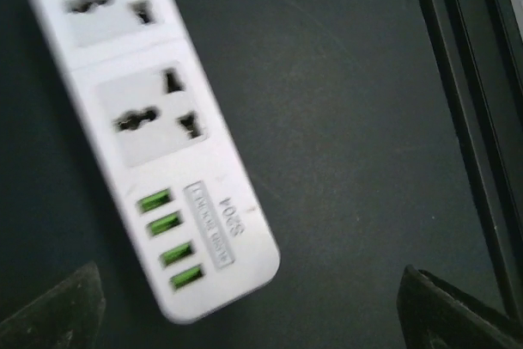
[request] Left or right of the gripper: the power strip at pixel column 158, row 135?
[reply] Left.
[request] With 100 millimeters more along my pointing direction, would I still be short of the power strip at pixel column 158, row 135?
[reply] No
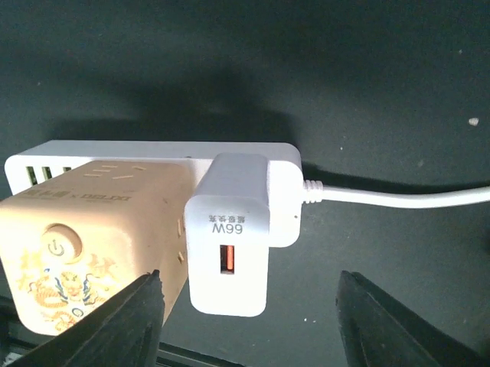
[request] Left or right of the gripper: the white power strip at pixel column 153, row 153?
[reply] Left.
[request] With 100 millimeters more along my pointing direction, would I still be short of the white power strip at pixel column 153, row 153?
[reply] No
